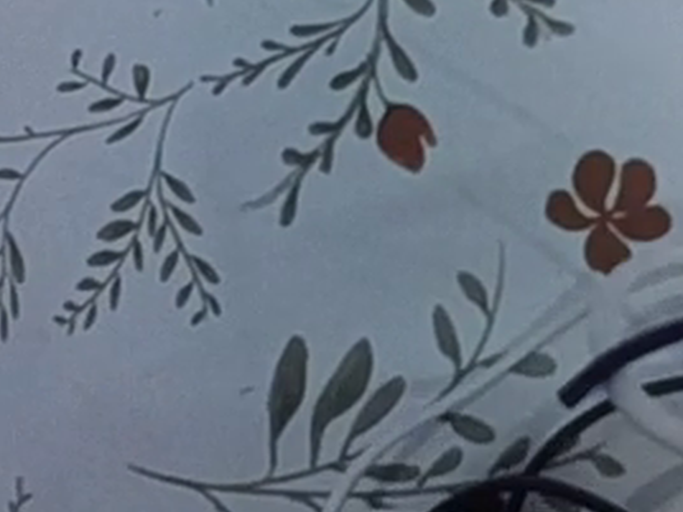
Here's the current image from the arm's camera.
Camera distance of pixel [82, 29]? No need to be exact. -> 15cm
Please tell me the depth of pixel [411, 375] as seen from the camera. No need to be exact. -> 12cm
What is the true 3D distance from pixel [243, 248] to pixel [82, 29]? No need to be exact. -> 5cm
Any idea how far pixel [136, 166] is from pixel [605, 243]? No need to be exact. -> 7cm
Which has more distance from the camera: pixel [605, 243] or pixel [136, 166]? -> pixel [136, 166]
